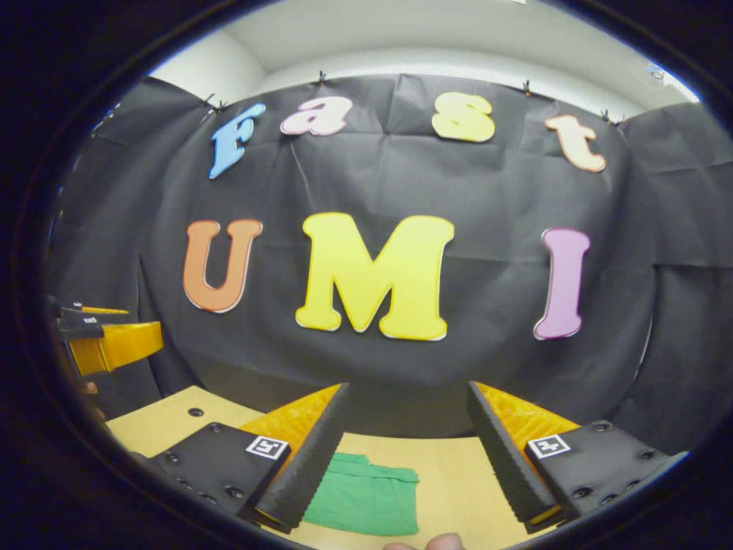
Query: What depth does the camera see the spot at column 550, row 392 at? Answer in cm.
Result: 43.3
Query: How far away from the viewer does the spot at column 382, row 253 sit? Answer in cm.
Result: 52.2
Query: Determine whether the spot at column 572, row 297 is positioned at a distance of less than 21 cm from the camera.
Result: no
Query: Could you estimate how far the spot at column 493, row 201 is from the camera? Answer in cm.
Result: 50.0
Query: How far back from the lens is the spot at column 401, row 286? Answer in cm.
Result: 50.9
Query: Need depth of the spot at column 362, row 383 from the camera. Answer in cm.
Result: 51.1
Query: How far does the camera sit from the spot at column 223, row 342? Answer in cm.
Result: 56.2
